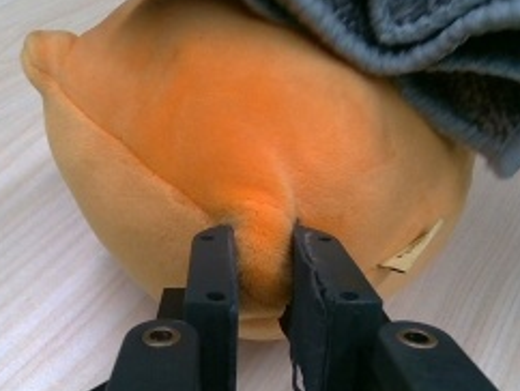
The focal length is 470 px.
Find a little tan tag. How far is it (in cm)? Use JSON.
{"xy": [400, 263], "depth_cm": 13.0}
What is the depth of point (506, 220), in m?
0.215
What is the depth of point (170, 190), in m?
0.110
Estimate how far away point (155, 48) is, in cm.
13.3
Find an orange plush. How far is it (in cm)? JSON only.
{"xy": [220, 125], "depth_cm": 10.7}
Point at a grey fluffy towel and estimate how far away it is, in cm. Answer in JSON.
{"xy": [490, 50], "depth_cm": 11.0}
